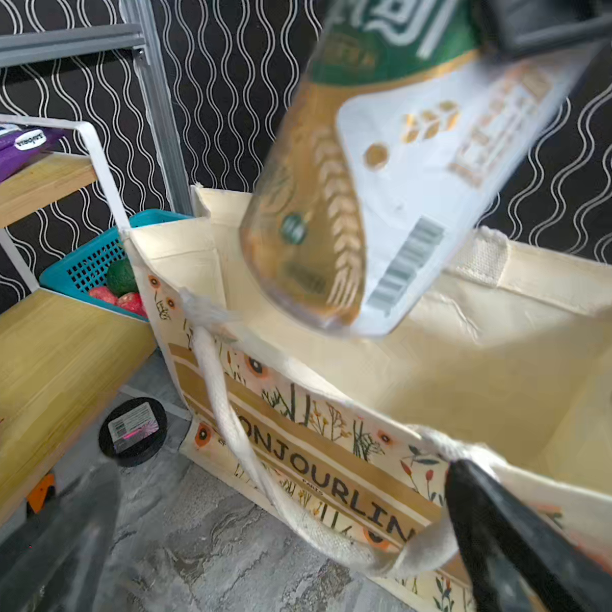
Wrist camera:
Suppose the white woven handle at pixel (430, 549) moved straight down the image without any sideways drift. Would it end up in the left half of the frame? no
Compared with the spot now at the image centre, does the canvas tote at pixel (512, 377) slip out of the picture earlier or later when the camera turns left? earlier
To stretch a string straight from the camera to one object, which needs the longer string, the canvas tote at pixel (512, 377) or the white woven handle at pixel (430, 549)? the canvas tote
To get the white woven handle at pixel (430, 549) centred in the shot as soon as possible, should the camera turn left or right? right
